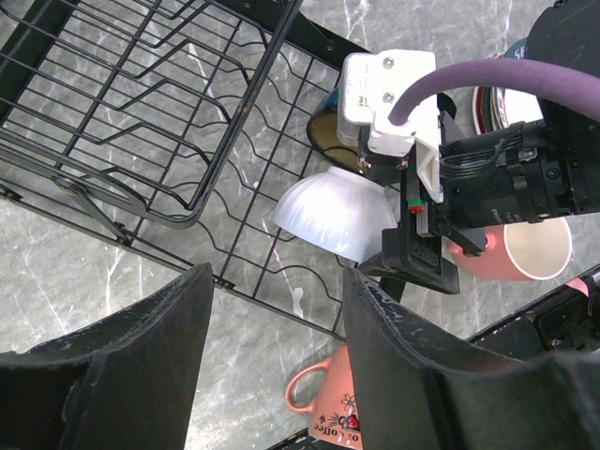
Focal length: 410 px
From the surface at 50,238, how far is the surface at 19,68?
6.7 in or so.
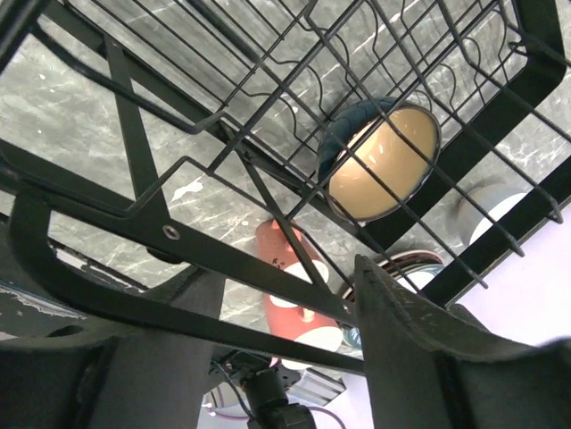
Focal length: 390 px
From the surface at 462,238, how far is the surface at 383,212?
13.1 in or so.
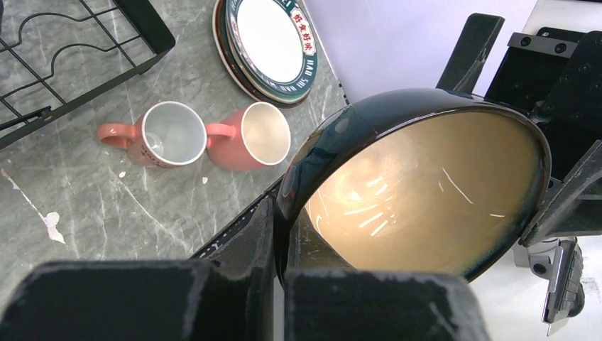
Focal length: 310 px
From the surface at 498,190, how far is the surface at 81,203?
14.6 in or so.
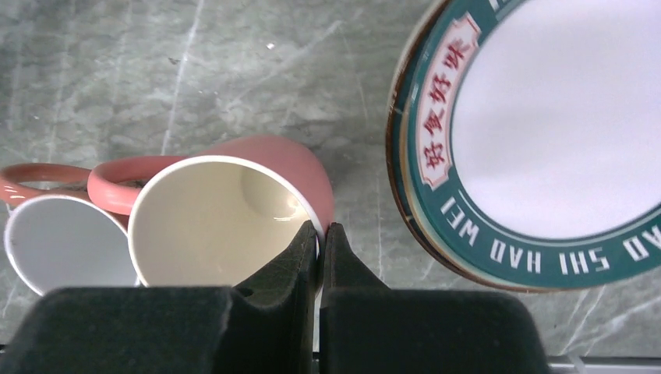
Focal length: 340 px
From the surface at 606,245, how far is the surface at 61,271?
12.6 in or so.
